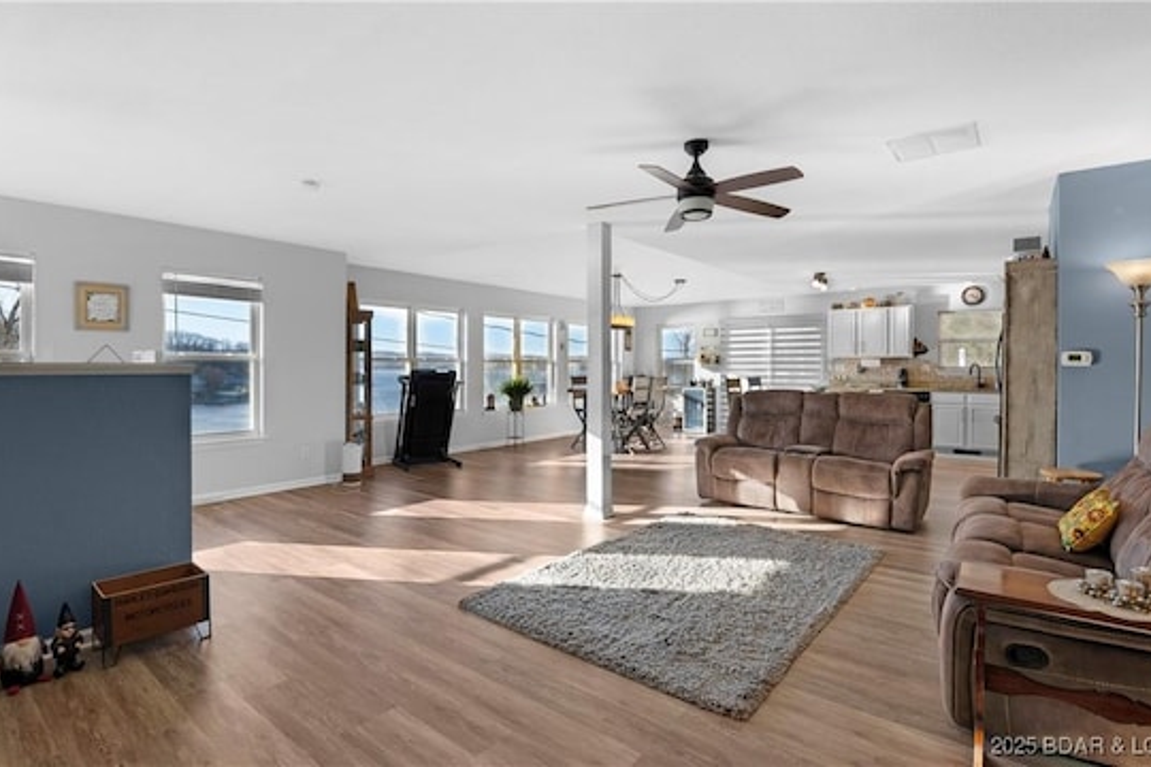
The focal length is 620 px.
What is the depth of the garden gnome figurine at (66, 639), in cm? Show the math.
Edges: (66, 602), (66, 674)
Actual size: about 28.5 cm
Apparent size = 674 - 602 = 72 px
Depth = focal length * actual size / apparent size = 620 * 28.5 / 72 = 245.4 cm
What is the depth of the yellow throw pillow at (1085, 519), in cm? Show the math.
Edges: (1062, 546), (1118, 499)
Actual size: about 30.4 cm
Apparent size = sqrt((1118 - 1062)^2 + (546 - 499)^2) = 73 px
Depth = focal length * actual size / apparent size = 620 * 30.4 / 73 = 258.2 cm
